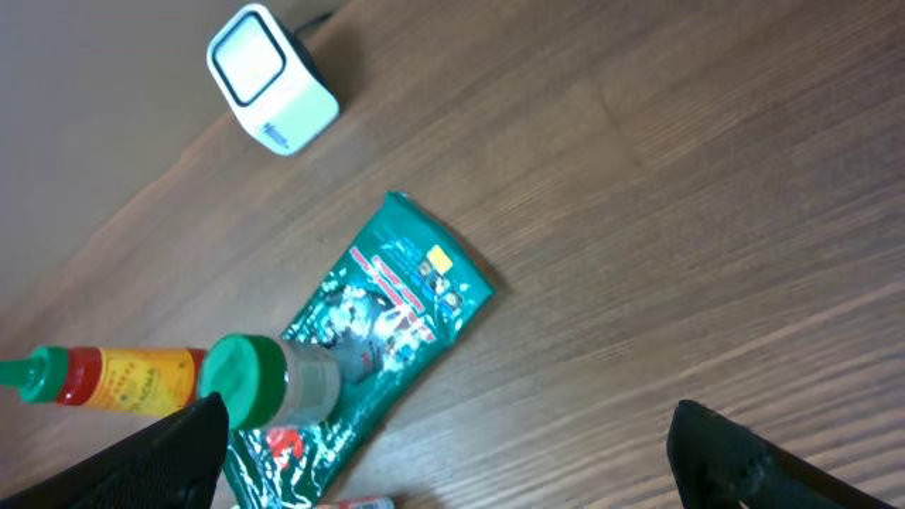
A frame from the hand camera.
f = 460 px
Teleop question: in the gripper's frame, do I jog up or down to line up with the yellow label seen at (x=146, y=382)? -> Down.
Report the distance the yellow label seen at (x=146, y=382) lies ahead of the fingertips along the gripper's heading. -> 219 mm.
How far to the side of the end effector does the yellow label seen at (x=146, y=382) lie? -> 247 mm left.
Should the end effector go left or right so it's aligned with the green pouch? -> Left.
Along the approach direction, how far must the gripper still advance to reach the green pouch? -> 236 mm.
